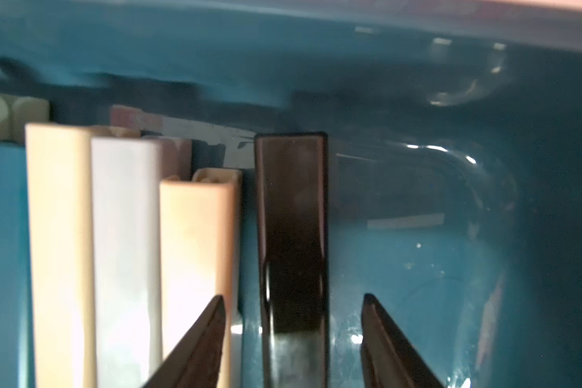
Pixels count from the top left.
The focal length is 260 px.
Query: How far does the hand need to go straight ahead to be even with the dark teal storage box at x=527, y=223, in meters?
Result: 0.023
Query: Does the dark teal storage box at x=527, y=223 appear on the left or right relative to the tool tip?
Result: right
